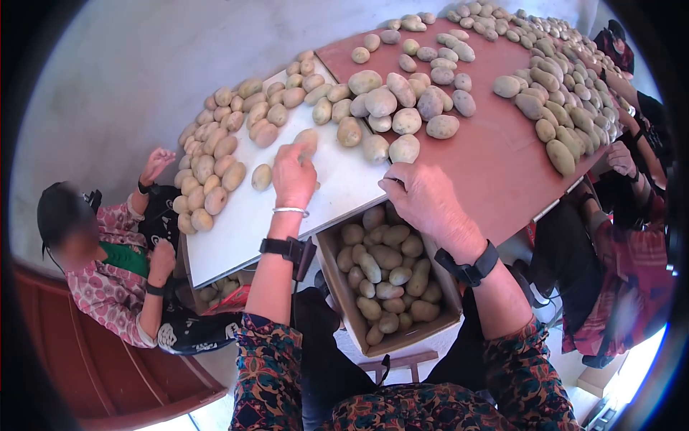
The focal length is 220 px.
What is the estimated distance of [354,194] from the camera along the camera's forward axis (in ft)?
1.418

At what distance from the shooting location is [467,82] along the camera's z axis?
0.395 meters

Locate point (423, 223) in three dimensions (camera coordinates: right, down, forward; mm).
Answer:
(90, 5, 243)

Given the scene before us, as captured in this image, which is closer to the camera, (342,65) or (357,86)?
(357,86)

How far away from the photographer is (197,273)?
1.601 ft

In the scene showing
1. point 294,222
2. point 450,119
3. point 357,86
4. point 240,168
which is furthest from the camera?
point 240,168

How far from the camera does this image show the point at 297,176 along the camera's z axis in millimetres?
332

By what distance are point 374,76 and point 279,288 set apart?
48.2 centimetres

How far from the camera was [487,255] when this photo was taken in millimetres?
212

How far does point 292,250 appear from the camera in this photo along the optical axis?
317mm

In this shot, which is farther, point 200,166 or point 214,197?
point 200,166

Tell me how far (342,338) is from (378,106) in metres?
0.753

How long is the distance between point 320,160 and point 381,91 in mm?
203

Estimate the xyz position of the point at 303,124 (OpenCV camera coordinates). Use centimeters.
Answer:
(-10.5, -23.7, 51.6)

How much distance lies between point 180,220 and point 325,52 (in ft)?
2.221

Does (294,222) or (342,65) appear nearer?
(294,222)

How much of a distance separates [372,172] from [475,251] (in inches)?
10.63

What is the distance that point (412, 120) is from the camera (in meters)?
0.382

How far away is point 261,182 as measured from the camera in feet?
1.539

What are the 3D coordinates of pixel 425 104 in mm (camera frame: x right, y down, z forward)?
(164, -233, 385)

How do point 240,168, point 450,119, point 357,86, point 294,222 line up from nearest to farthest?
1. point 294,222
2. point 450,119
3. point 357,86
4. point 240,168

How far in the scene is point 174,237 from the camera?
0.697 meters

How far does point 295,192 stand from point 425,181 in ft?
0.623
